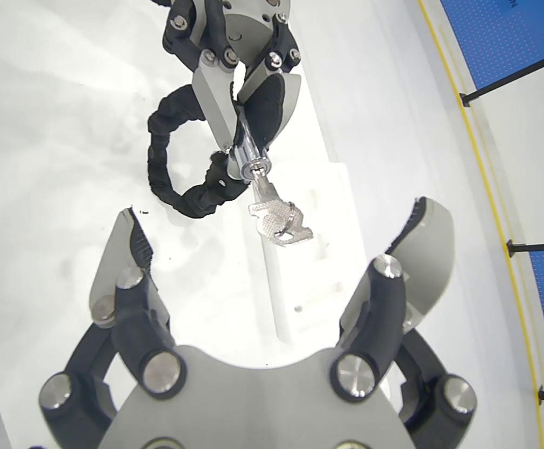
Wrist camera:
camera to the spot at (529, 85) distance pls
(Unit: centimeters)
Depth: 195.7 centimeters.
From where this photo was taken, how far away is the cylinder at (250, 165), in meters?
Maybe 0.147 meters.
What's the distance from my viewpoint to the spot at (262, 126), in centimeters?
Roughly 15.6 centimeters.
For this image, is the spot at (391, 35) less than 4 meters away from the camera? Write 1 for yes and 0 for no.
1
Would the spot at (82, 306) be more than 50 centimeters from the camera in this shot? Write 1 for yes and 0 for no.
0
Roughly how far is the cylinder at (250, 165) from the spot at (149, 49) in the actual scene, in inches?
About 16.2 inches, straight-line.
